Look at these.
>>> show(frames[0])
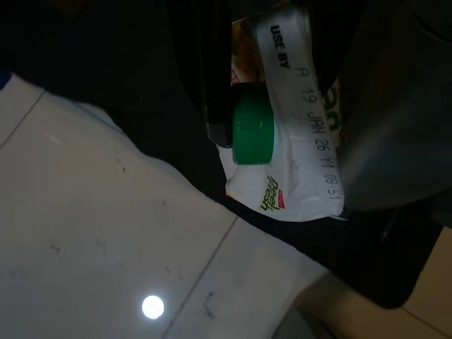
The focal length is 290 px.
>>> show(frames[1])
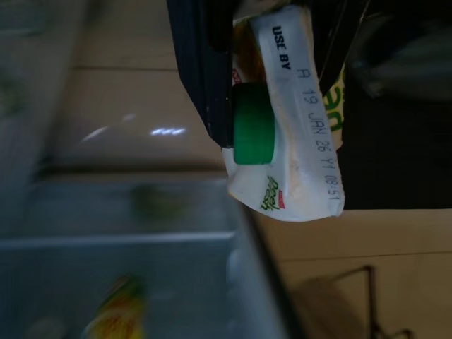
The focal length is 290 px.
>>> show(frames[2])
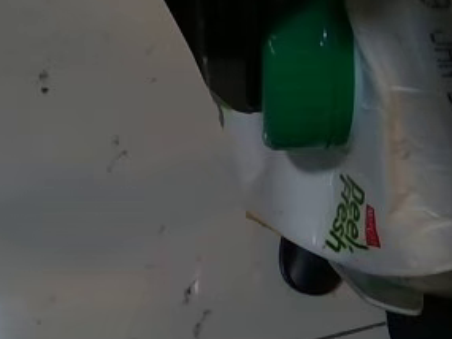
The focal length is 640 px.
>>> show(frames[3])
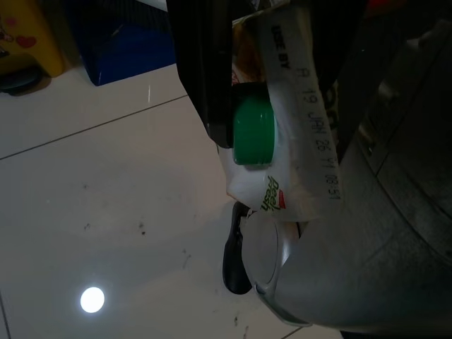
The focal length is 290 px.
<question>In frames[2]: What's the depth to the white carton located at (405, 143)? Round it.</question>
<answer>Roughly 0.08 metres.</answer>
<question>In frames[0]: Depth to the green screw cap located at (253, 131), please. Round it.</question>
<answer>0.08 metres or so.</answer>
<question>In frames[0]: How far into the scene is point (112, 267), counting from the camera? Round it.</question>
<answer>The camera is 0.52 metres from point (112, 267).</answer>
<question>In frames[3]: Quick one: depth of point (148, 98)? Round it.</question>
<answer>0.62 metres.</answer>
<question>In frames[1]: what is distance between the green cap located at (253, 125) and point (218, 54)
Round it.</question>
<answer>The distance is about 0.02 metres.</answer>
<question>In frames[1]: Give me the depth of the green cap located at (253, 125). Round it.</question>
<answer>The depth is 0.08 metres.</answer>
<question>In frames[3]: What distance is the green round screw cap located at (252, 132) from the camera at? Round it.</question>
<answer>About 0.08 metres.</answer>
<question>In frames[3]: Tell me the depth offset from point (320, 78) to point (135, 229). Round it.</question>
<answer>by 0.50 metres</answer>
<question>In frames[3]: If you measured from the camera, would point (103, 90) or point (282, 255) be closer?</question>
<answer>Point (282, 255) is closer.</answer>
